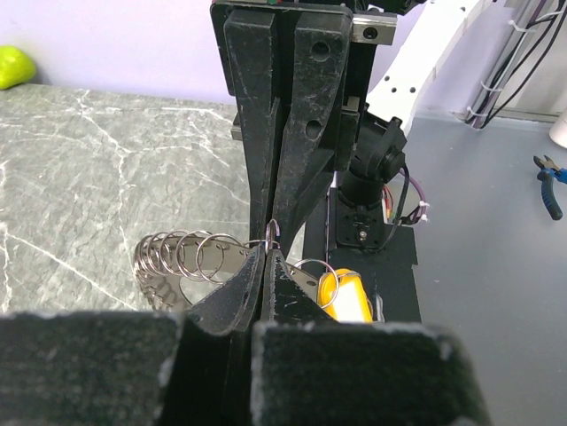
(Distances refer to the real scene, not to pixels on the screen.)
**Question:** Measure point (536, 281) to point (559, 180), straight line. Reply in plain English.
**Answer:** About 24.1 cm apart.

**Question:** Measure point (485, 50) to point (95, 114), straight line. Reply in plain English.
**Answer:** About 75.0 cm apart.

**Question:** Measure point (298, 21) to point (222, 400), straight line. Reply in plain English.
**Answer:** About 13.2 cm apart.

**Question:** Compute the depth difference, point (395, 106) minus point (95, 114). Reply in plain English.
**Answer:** Something like -25.2 cm.

